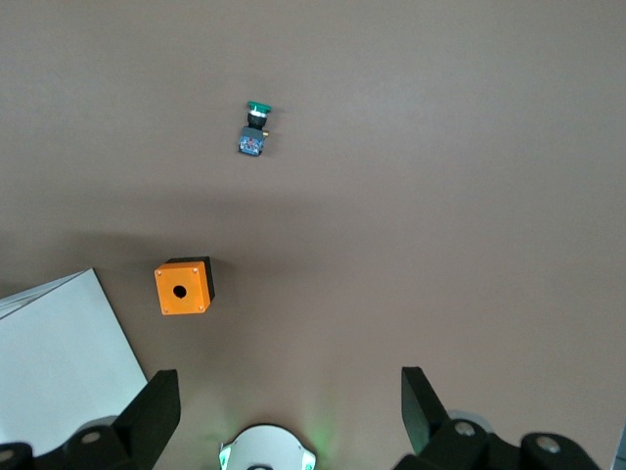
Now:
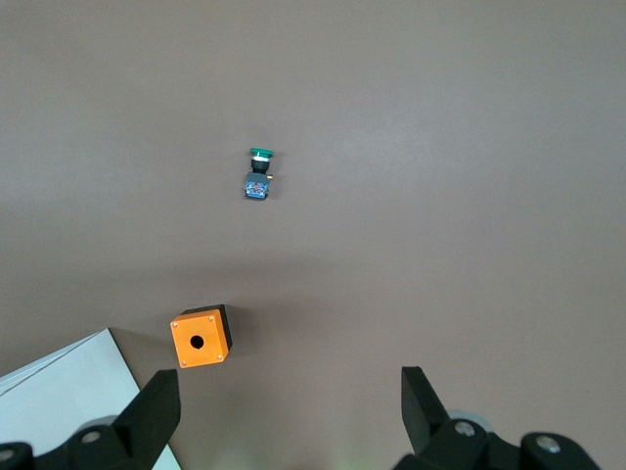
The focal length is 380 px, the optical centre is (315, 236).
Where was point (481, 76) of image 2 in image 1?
[498, 50]
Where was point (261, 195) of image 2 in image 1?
[255, 152]
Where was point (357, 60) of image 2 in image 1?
[370, 16]
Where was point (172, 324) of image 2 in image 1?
[156, 272]
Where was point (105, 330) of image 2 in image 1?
[89, 270]
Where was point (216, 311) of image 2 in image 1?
[201, 264]
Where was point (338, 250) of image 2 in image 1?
[328, 215]
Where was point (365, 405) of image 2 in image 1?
[337, 364]
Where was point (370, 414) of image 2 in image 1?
[341, 372]
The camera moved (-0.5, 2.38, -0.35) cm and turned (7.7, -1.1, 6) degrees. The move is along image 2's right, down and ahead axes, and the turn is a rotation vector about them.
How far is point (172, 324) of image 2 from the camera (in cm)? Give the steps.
Same point in image 1: (156, 272)
Lens distortion: small
Without the rotation = (156, 272) rotated by (-7.7, 1.1, -6) degrees = (168, 340)
Shift in y = 340 - 324 = 16 px
Pixels from centre = 340 - 236 = 104 px
Depth = (focal length * move down - pixels from centre * move ahead) / shift = (380 * 2.38 - 104 * (-0.35)) / 16 = (904.4 - (-36.4)) / 16 = 940.8 / 16 = 58.8 cm
